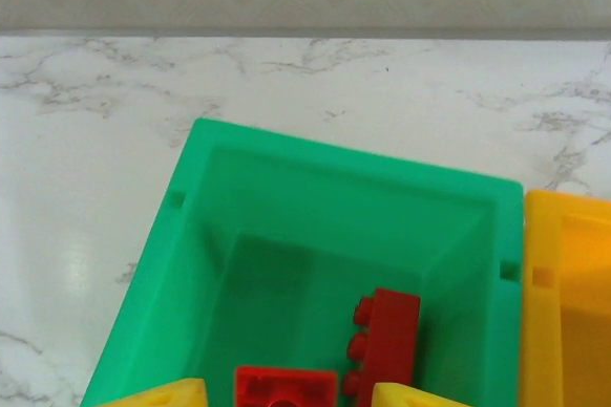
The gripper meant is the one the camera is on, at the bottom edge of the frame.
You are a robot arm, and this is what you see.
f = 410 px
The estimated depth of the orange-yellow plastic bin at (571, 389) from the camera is 0.188 meters.
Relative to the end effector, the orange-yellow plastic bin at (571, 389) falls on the right.
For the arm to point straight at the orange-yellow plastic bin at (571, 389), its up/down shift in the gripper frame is 0.068 meters down.
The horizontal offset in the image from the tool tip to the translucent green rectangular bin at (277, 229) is 0.006 meters to the left.
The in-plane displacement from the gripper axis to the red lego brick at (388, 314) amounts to 0.040 meters to the right and 0.025 meters down.
